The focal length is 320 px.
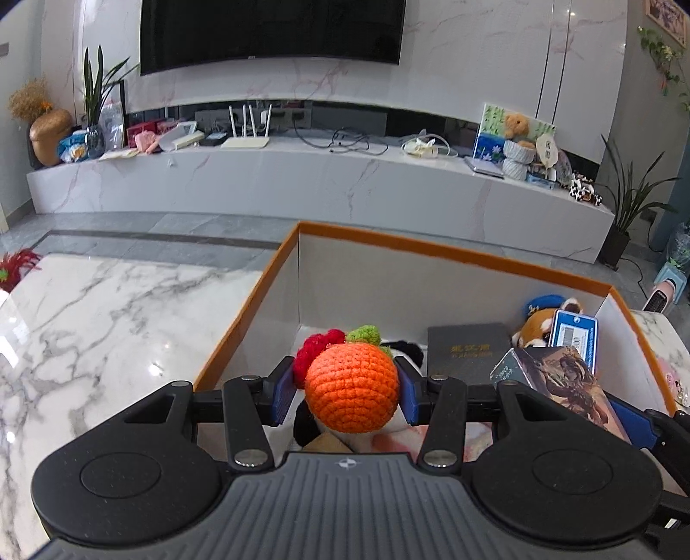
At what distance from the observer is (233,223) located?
1.283m

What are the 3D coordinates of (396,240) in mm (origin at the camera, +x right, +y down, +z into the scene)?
(38, -37, 240)

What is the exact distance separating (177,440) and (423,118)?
1.540 m

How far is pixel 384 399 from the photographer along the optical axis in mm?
116

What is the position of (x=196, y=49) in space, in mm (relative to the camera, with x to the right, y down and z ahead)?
(-651, -1040, 1001)

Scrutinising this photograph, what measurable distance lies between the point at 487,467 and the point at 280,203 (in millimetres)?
1345

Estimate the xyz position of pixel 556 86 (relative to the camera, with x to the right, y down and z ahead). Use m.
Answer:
(0.996, -0.958, 1.054)

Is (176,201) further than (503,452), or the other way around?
(176,201)

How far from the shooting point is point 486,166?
1258 mm

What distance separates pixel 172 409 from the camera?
3.03 inches

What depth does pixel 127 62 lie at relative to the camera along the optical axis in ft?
3.447

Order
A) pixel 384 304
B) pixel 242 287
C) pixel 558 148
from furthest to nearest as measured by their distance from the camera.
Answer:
pixel 558 148, pixel 242 287, pixel 384 304

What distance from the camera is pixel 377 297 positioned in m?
0.276

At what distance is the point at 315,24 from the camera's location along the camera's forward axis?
95.0 centimetres

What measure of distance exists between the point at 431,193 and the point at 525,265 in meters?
1.084

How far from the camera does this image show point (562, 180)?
4.120 ft

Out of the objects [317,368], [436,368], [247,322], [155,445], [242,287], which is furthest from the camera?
[242,287]

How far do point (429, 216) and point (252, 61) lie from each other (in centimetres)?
106.1

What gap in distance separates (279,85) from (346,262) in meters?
1.337

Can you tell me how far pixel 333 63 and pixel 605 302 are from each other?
1.370 meters

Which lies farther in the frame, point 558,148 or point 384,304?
point 558,148

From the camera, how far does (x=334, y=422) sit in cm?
11.7
